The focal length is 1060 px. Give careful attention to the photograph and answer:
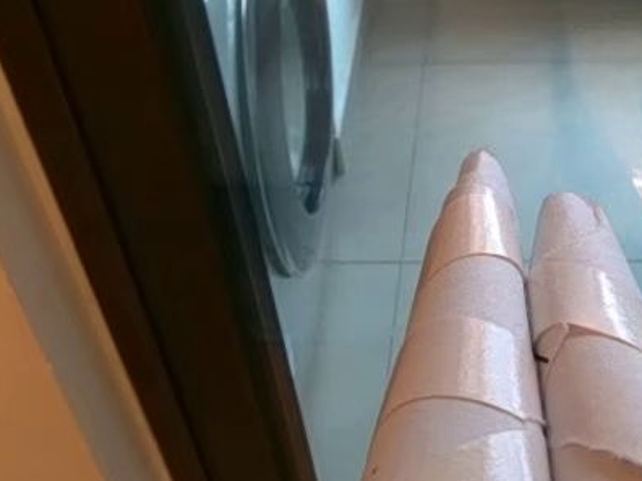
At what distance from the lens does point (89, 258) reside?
0.76 meters

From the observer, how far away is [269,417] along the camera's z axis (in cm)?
89.6

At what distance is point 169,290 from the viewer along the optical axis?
0.79 meters

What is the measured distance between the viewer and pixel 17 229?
675 millimetres

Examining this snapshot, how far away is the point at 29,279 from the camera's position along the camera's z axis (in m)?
0.70

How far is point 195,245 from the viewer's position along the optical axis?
749 millimetres

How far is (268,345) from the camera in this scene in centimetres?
84.0
